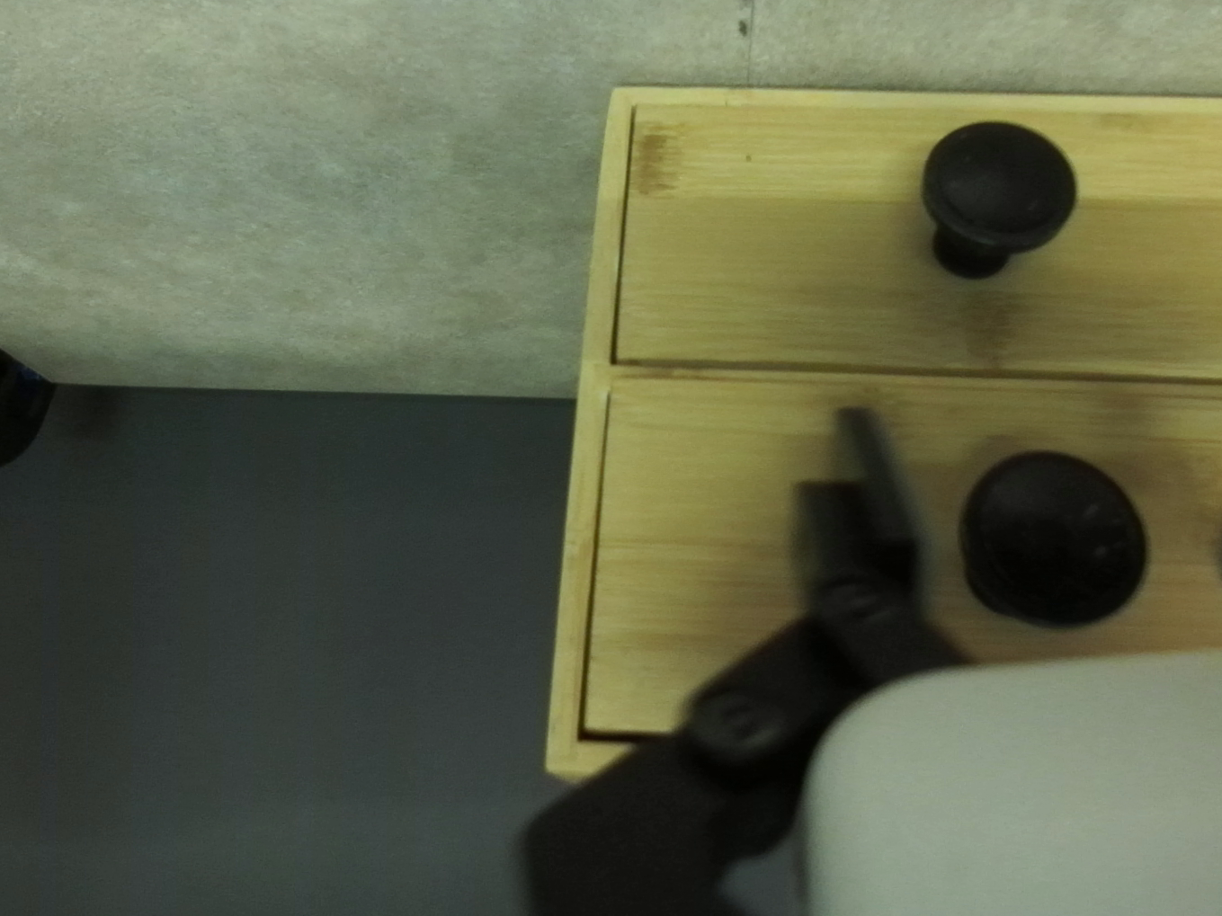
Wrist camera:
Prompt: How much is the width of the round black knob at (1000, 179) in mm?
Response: To grasp the round black knob at (1000, 179), the gripper must open about 30mm.

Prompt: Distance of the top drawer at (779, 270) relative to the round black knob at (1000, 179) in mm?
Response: From the round black knob at (1000, 179) to the top drawer at (779, 270) it is 48mm.

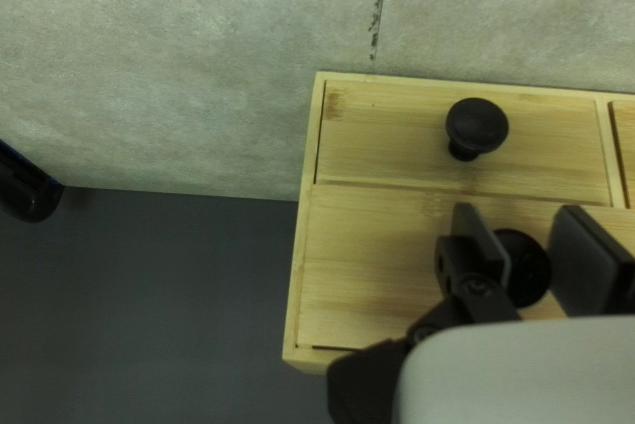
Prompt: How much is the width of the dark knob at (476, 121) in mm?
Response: To grasp the dark knob at (476, 121), the gripper must open about 29mm.

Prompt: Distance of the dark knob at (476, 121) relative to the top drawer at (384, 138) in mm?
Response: From the top drawer at (384, 138) to the dark knob at (476, 121) it is 48mm.

